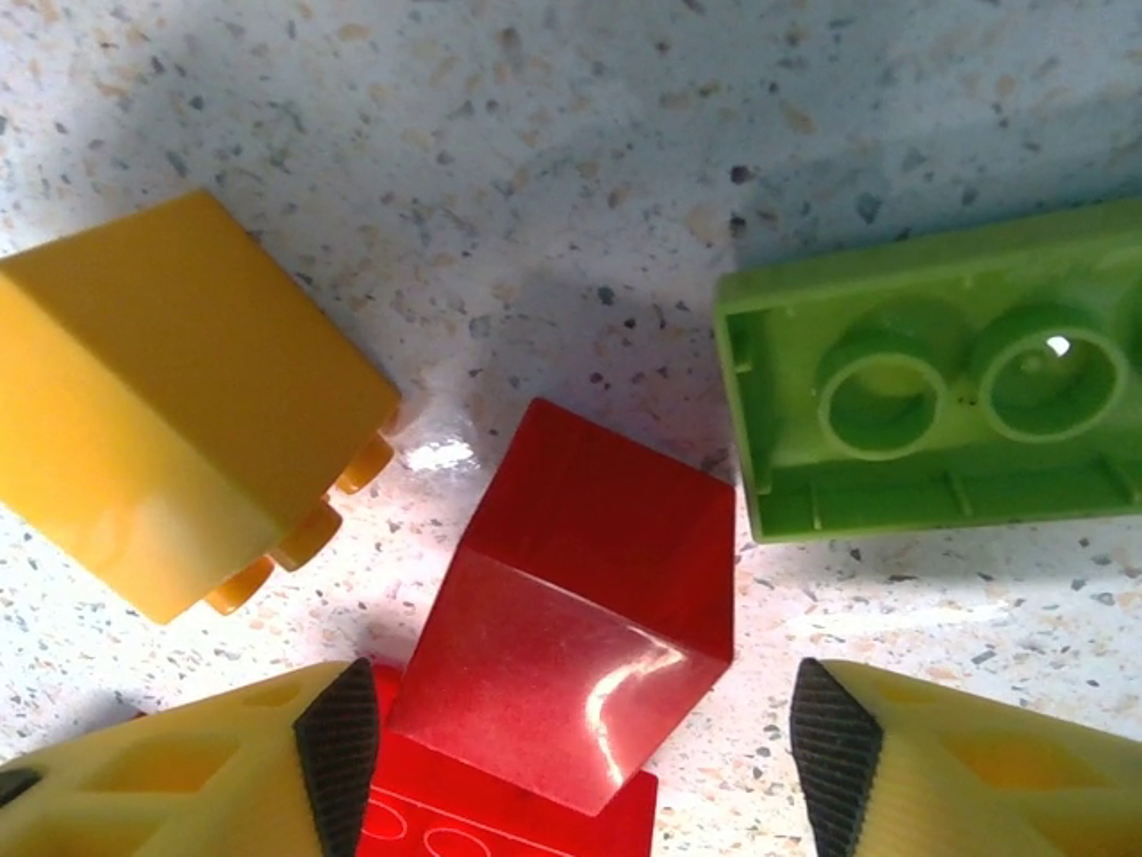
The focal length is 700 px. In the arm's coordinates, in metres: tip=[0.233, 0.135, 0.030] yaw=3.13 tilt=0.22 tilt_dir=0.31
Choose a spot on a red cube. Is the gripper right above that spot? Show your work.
Red cube: at (571, 625)
Going straight down, the gripper lands at: (584, 695)
Error right in the picture ~ 0.000 m
Error up in the picture ~ 0.019 m
Picture right, in the arm's axes = (cos(yaw), sin(yaw)) = (cos(3.13), sin(3.13)) = (-1.000, 0.012)
Picture up, in the arm's axes = (-sin(yaw), cos(yaw)) = (-0.012, -1.000)
Move = error right * picture right + error up * picture up = 0.000 * (-1.000, 0.012) + 0.019 * (-0.012, -1.000) = (0.000, -0.019) m
New position = tip + move = (0.233, 0.135) + (0.000, -0.019) = (0.233, 0.116) m
Length of the move = sqrt(0.000**2 + (-0.019)**2) = 0.019 m
Lined up (within 0.02 m)? 0.019 < 0.02, so yes
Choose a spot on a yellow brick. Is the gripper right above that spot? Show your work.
Yellow brick: at (179, 402)
Going straight down, the gripper lands at: (584, 695)
Error right in the picture ~ -0.043 m
Error up in the picture ~ 0.044 m
Picture right, in the arm's axes = (cos(yaw), sin(yaw)) = (cos(3.13), sin(3.13)) = (-1.000, 0.012)
Picture up, in the arm's axes = (-sin(yaw), cos(yaw)) = (-0.012, -1.000)
Move = error right * picture right + error up * picture up = -0.043 * (-1.000, 0.012) + 0.044 * (-0.012, -1.000) = (0.042, -0.045) m
New position = tip + move = (0.233, 0.135) + (0.042, -0.045) = (0.275, 0.090) m
Length of the move = sqrt(0.042**2 + (-0.045)**2) = 0.062 m
Lined up (within 0.02 m)? 0.062 >= 0.02, so no
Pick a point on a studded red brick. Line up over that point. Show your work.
Studded red brick: at (491, 818)
Going straight down, the gripper lands at: (584, 695)
Error right in the picture ~ -0.017 m
Error up in the picture ~ -0.037 m
Picture right, in the arm's axes = (cos(yaw), sin(yaw)) = (cos(3.13), sin(3.13)) = (-1.000, 0.012)
Picture up, in the arm's axes = (-sin(yaw), cos(yaw)) = (-0.012, -1.000)
Move = error right * picture right + error up * picture up = -0.017 * (-1.000, 0.012) + (-0.037) * (-0.012, -1.000) = (0.017, 0.037) m
New position = tip + move = (0.233, 0.135) + (0.017, 0.037) = (0.250, 0.172) m
Length of the move = sqrt(0.017**2 + 0.037**2) = 0.041 m
Lined up to begin with (within 0.02 m)? 0.041 >= 0.02, so no
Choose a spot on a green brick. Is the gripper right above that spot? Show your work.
Green brick: at (935, 418)
Going straight down, the gripper lands at: (584, 695)
Error right in the picture ~ 0.036 m
Error up in the picture ~ 0.041 m
Picture right, in the arm's axes = (cos(yaw), sin(yaw)) = (cos(3.13), sin(3.13)) = (-1.000, 0.012)
Picture up, in the arm's axes = (-sin(yaw), cos(yaw)) = (-0.012, -1.000)
Move = error right * picture right + error up * picture up = 0.036 * (-1.000, 0.012) + 0.041 * (-0.012, -1.000) = (-0.036, -0.041) m
New position = tip + move = (0.233, 0.135) + (-0.036, -0.041) = (0.197, 0.094) m
Length of the move = sqrt((-0.036)**2 + (-0.041)**2) = 0.055 m
Lined up (within 0.02 m)? 0.055 >= 0.02, so no
